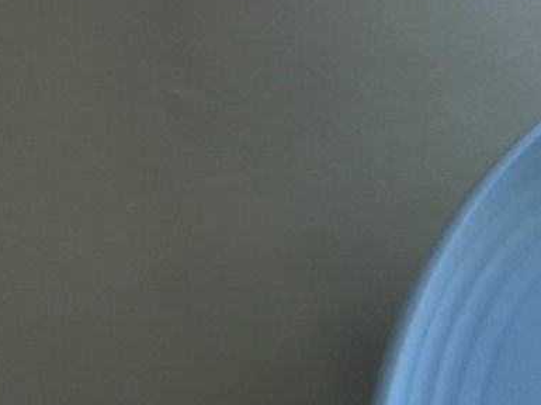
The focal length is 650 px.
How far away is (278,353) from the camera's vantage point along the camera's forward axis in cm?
20.1

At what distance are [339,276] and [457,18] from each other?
9.9 centimetres

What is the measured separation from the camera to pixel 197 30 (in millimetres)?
198

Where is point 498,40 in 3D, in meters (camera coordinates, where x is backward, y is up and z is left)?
(-0.226, 0.058, -0.081)

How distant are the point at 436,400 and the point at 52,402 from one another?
10.2 centimetres

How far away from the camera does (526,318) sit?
178mm

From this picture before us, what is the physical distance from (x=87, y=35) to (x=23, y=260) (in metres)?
0.066

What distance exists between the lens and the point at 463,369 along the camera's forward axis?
0.173 m

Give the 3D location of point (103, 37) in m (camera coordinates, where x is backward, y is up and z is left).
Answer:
(-0.191, 0.048, 0.048)

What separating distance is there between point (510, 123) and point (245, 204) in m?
0.101

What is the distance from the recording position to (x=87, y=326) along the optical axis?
0.187 meters

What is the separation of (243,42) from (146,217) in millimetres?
61

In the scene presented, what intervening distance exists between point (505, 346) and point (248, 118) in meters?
0.099

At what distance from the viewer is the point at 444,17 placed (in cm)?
22.0

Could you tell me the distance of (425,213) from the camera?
215 millimetres

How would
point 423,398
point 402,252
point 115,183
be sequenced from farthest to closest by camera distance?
point 402,252, point 115,183, point 423,398

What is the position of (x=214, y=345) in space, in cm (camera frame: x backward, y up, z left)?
(-19.5, -4.1, 1.6)

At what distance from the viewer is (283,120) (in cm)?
20.3

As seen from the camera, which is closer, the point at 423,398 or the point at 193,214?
the point at 423,398

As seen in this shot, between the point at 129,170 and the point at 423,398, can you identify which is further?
the point at 129,170

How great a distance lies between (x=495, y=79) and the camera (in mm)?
225

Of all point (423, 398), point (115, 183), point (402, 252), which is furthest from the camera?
point (402, 252)

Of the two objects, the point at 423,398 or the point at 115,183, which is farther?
the point at 115,183
